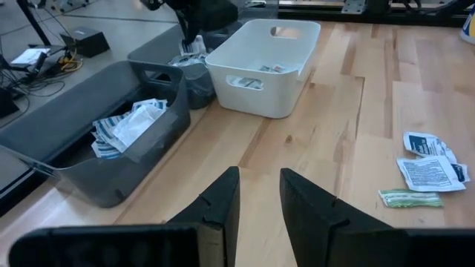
Suppose the white packet at (429, 173) were carried across to the other side of the gripper. Would the gripper then be to the right of it, as the camera sees it?
Yes
After a top-bottom mirror of this image, would the white packet at (429, 173) sit in the right or left half?
Right
Between the dark bin at (48, 140) and the image centre, which has the larger pixel x-coordinate, the object or the centre?
The centre
